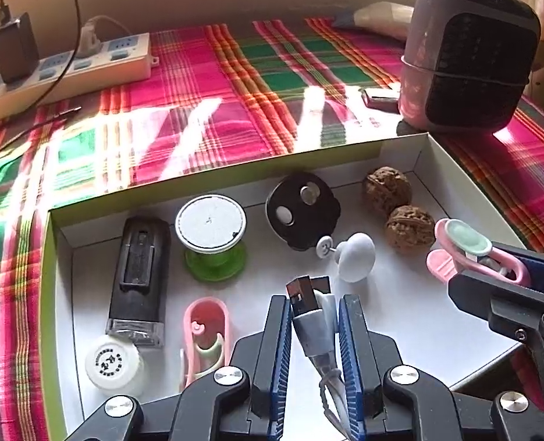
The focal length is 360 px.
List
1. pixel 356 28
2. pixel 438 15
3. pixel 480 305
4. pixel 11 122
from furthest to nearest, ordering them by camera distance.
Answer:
pixel 356 28
pixel 11 122
pixel 438 15
pixel 480 305

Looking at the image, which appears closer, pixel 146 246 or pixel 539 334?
pixel 539 334

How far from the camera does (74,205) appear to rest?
172 mm

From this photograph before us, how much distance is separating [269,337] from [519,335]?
8.5 cm

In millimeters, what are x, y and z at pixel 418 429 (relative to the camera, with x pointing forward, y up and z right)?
(58, -42, 28)

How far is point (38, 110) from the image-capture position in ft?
0.97

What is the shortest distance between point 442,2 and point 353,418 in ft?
0.83

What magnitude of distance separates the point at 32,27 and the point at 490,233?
56.8 centimetres

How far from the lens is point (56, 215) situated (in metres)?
0.17

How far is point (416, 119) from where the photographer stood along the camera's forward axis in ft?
0.87

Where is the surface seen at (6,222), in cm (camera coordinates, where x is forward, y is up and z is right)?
(20.6, -0.2, -19.1)

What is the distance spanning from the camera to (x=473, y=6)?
0.619 feet

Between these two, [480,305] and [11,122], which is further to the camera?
[11,122]

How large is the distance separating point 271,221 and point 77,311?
0.383 ft

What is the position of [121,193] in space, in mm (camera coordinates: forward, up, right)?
(178, 14, -80)

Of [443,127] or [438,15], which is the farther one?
[443,127]

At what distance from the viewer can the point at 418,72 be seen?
0.24m

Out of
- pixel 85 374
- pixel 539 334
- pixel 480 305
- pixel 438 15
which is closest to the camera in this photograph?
pixel 539 334

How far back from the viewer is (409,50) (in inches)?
9.26

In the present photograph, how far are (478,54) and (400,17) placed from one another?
8.76 inches

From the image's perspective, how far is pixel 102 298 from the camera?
174 millimetres

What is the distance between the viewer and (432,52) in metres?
0.22

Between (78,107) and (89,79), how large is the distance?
0.03 m
